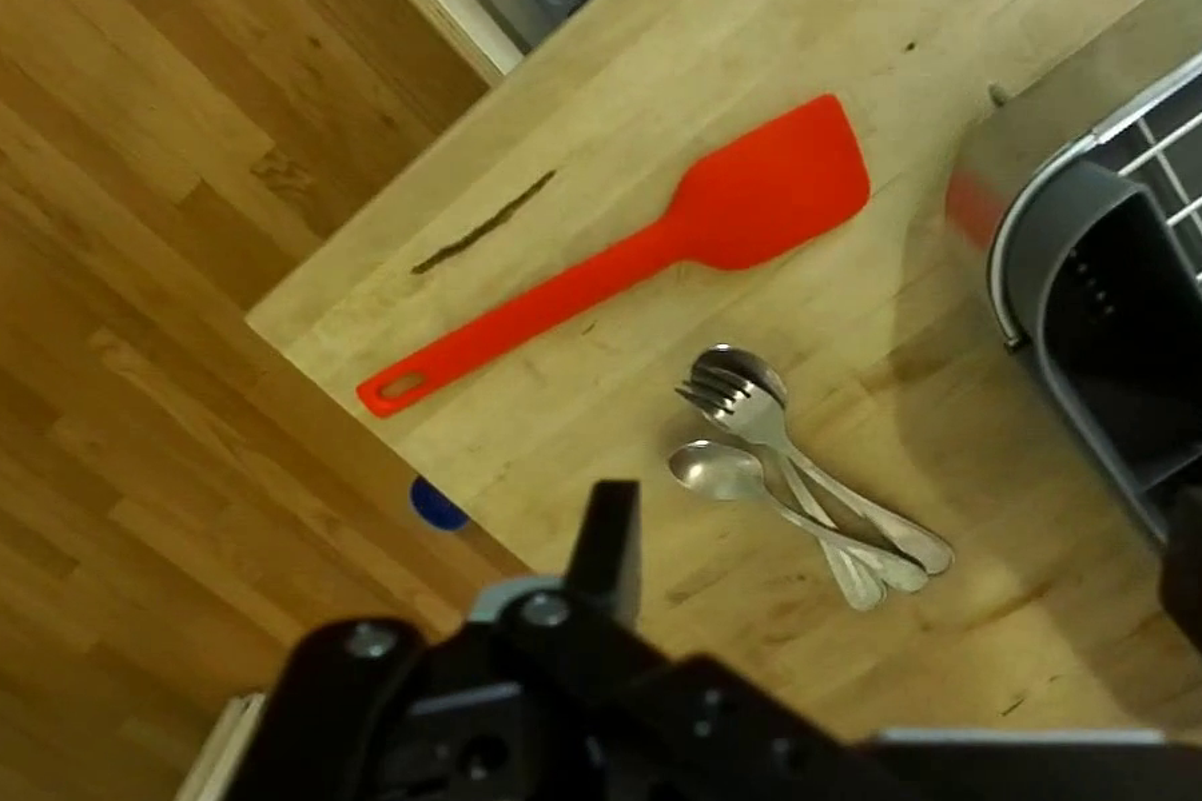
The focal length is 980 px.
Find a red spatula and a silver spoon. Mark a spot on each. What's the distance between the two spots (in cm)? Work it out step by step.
Red spatula: pixel (775, 188), depth ≈ 42.5 cm
Silver spoon: pixel (894, 569), depth ≈ 53.2 cm
Gap across the image ≈ 19.6 cm
Depth gap = 53.2 - 42.5 = 10.7 cm
Distance = √(gap across the image² + depth gap²) = √(19.6² + 10.7²) = 22.3 cm
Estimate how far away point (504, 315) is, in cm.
45.2
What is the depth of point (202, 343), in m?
1.44
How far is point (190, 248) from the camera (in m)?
1.37
